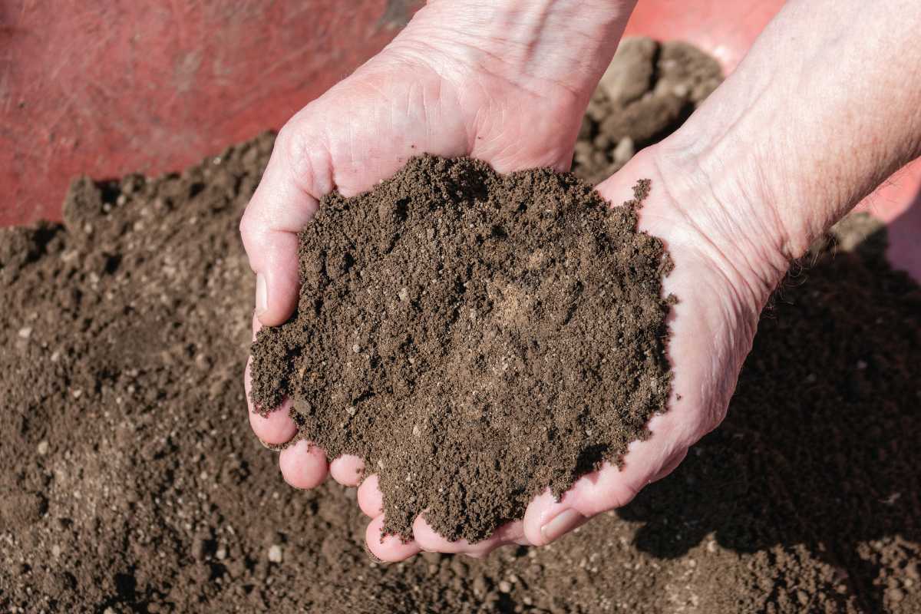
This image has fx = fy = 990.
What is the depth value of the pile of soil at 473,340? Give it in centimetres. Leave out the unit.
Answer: 36.5
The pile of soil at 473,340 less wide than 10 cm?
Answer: Nope
